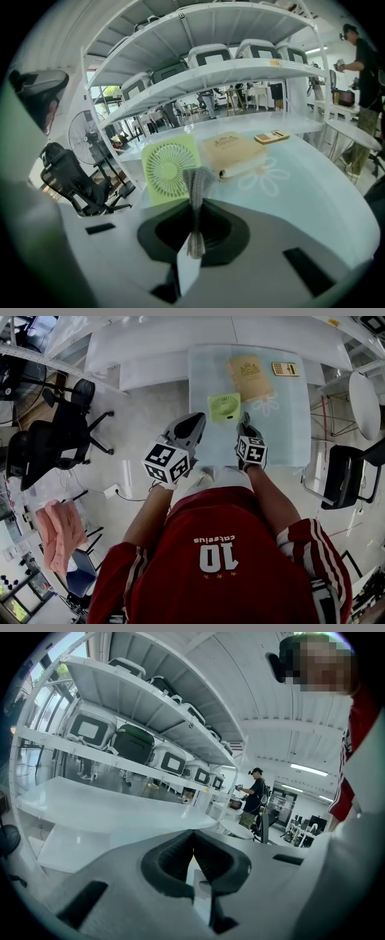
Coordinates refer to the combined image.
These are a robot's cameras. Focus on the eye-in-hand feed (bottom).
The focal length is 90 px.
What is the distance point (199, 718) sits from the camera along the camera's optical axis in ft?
2.45

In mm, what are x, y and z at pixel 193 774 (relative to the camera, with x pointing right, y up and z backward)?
(13, 106, -928)

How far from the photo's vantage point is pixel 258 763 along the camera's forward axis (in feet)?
10.93

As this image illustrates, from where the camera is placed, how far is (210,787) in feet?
3.52

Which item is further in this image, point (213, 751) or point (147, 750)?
point (213, 751)

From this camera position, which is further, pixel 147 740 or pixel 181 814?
pixel 181 814

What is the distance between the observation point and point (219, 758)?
1138mm

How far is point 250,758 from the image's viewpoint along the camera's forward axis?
3237 millimetres

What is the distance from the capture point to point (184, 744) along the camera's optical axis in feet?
3.67

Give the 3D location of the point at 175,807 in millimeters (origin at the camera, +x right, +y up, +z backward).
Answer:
(-224, -314, -1175)

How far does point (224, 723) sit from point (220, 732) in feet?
0.80

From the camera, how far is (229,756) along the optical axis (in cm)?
96.3

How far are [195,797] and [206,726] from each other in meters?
1.21

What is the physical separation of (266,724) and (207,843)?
266.4 cm

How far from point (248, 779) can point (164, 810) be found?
15.881ft

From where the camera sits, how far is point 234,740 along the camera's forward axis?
4.206 feet

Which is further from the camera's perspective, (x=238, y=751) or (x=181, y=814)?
(x=238, y=751)
